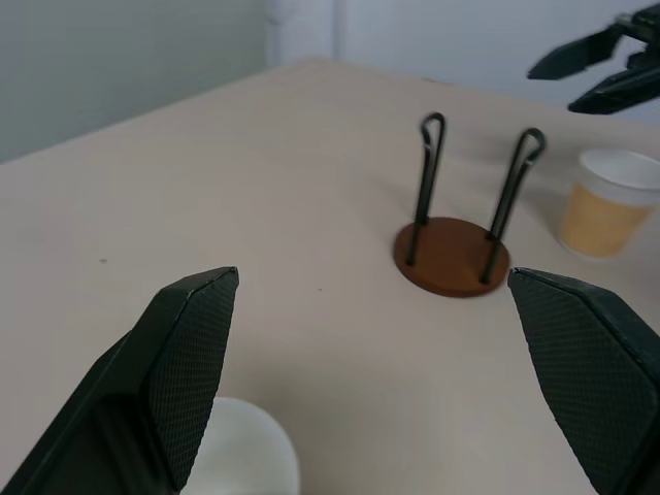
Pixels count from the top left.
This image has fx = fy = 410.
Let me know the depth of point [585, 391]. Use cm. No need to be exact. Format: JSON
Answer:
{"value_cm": 7}
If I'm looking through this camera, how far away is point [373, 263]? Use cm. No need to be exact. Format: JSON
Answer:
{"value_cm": 36}
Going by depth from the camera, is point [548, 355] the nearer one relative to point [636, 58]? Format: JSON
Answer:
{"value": true}
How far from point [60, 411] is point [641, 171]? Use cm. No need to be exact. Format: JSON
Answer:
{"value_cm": 41}
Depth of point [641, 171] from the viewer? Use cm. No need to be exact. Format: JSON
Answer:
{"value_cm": 33}
